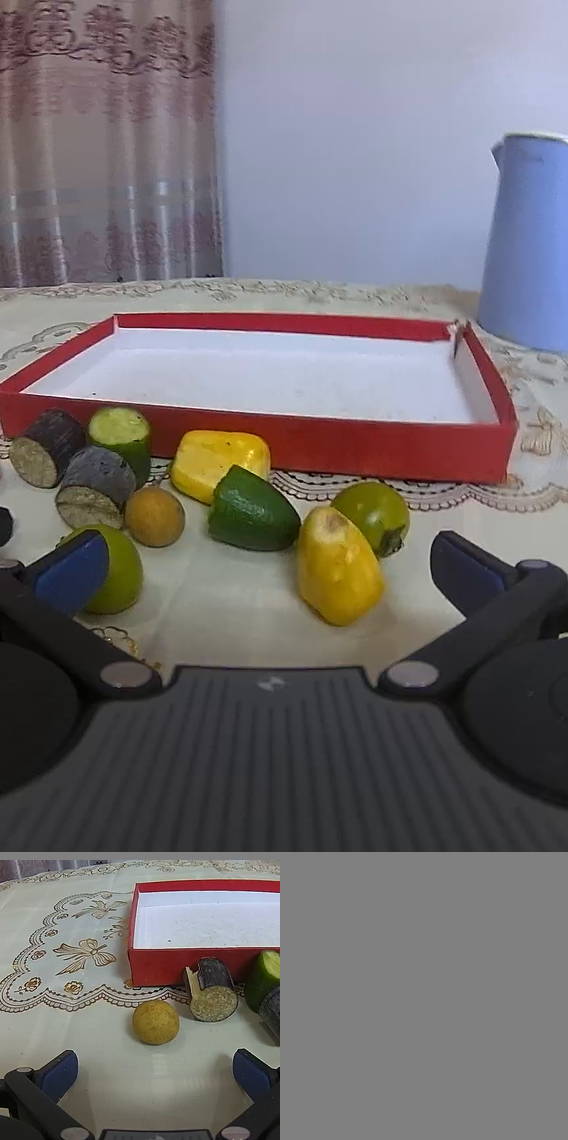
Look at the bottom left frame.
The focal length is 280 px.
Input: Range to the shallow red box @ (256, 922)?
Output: 30.9 cm.
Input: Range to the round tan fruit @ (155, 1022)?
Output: 16.3 cm.
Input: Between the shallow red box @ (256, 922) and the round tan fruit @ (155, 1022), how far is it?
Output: 21.4 cm.
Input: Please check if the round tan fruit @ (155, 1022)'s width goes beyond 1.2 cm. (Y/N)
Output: Y.
